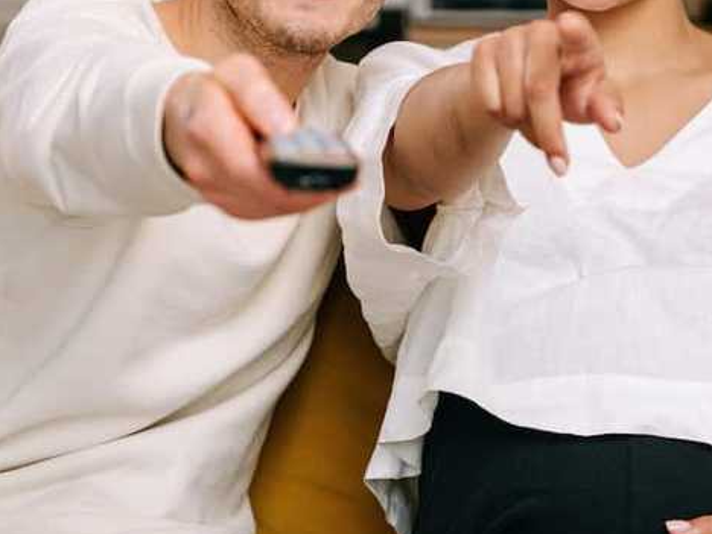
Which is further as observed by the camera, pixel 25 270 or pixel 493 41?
pixel 25 270

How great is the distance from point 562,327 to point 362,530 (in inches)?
11.1

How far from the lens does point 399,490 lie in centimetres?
147

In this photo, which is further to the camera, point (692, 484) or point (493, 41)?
point (692, 484)

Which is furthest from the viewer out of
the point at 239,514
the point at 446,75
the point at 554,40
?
the point at 239,514

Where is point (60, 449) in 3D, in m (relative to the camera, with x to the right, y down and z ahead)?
(-0.22, 0.14, 1.35)

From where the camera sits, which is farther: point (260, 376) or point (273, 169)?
point (260, 376)

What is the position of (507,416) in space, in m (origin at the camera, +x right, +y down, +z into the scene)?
(0.11, 0.11, 1.32)

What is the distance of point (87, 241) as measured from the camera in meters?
1.34

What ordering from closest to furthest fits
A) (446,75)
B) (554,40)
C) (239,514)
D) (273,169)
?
(273,169) → (554,40) → (446,75) → (239,514)

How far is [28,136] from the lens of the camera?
1.09 m

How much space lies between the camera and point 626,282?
135 centimetres

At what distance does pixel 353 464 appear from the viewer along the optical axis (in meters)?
1.50

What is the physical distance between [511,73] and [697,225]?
0.39m

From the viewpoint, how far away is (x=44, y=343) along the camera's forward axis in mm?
1345

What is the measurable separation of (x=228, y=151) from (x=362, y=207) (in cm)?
43

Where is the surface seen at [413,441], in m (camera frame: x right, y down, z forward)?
(0.05, 0.14, 1.42)

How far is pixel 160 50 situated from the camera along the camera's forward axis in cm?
120

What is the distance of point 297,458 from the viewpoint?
150cm

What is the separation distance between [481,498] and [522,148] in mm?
302

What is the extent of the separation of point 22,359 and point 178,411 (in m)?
0.13

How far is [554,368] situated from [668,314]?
0.32 ft

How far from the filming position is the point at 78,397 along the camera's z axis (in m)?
1.33
